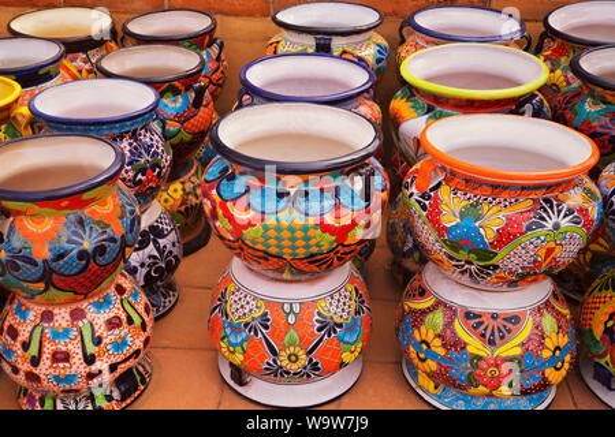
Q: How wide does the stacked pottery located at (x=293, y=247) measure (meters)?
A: ~0.29 meters
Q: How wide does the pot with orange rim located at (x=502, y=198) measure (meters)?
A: ~0.37 meters
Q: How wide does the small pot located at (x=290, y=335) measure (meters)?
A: ~0.33 meters
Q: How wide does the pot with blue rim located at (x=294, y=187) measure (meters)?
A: ~0.35 meters
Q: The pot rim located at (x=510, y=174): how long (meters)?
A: ~0.32 meters
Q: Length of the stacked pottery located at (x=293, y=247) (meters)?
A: ~0.62 meters
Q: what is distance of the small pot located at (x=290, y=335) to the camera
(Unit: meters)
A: ~1.99 meters
